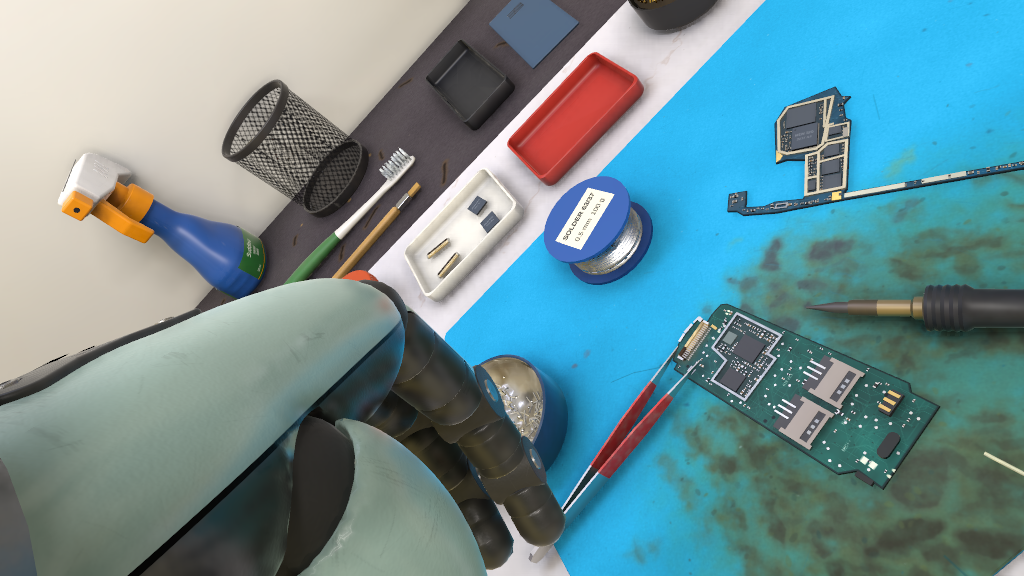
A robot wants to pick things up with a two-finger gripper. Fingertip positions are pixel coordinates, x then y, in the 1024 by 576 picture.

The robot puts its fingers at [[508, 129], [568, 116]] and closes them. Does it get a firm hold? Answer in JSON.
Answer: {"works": true}

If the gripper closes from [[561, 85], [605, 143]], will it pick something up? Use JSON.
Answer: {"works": true}

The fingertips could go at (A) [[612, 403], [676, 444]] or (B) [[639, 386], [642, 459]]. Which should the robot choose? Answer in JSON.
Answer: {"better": "A", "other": "slips"}

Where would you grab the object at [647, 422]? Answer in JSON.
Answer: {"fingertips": [[617, 400], [666, 444]]}

